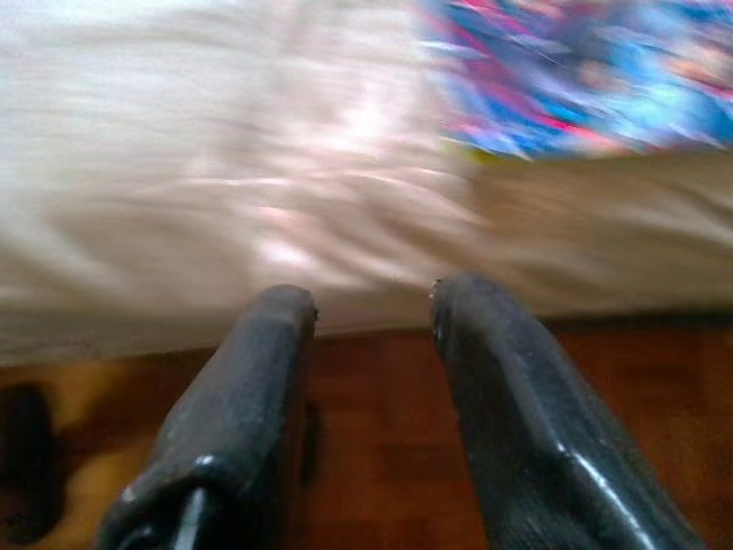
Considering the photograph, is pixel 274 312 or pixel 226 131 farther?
pixel 226 131

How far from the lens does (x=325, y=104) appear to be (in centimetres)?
27.3

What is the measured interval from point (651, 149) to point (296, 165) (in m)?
0.218

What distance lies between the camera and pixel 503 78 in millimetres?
278

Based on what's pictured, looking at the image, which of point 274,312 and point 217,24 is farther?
point 217,24

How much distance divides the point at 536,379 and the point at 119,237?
0.870 ft

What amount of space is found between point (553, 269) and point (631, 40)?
0.494 feet

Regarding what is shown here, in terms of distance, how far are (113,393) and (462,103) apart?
2.769 feet

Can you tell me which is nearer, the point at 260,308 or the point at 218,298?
the point at 260,308

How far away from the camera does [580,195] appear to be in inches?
11.00

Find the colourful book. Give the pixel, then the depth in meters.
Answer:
(584, 69), 0.278 meters

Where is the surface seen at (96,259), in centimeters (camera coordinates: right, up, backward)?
(-15.6, 0.7, -26.9)

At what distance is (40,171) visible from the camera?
258mm

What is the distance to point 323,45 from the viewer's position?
27.6 cm

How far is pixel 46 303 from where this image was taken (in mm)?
281

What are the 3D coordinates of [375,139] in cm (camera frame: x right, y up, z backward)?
(0.8, 7.9, -27.2)

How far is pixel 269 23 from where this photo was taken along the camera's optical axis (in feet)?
0.904

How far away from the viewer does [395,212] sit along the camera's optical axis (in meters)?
0.276
